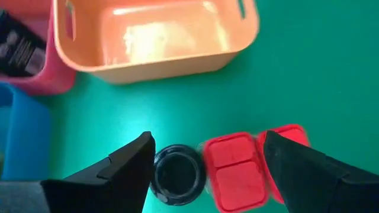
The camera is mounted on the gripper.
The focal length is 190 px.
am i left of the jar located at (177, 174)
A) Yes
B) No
B
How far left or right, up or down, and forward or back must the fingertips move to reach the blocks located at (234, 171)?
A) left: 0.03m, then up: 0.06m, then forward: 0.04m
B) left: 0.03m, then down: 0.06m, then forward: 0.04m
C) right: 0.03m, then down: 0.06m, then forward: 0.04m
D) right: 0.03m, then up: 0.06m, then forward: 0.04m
C
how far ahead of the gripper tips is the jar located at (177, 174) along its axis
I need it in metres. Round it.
0.02m
